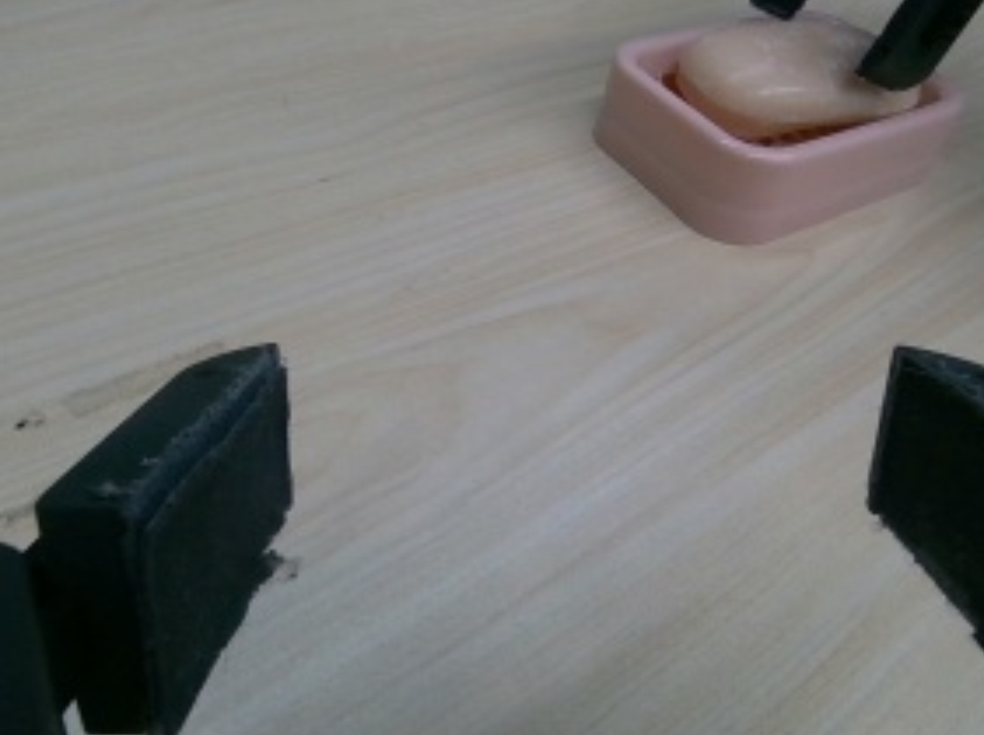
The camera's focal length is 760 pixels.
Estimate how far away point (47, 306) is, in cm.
20.4
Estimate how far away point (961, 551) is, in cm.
8.4
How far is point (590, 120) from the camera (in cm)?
30.3
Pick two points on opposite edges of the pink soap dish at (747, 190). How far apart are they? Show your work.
Physical size: about 12.6 cm
Edges: (603, 112), (918, 179)
Size in pixels = sqrt((918 - 603)^2 + (179 - 112)^2) = 322 px
